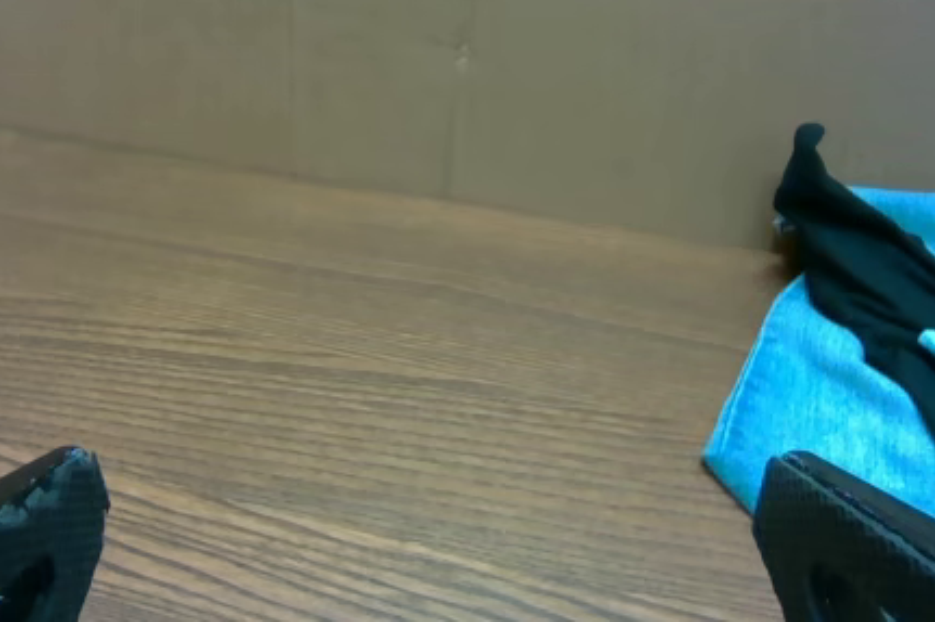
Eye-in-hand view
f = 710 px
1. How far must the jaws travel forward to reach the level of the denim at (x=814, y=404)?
around 25 cm
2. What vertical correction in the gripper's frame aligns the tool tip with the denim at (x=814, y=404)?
down: 19 cm
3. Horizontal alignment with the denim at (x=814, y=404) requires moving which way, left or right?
right
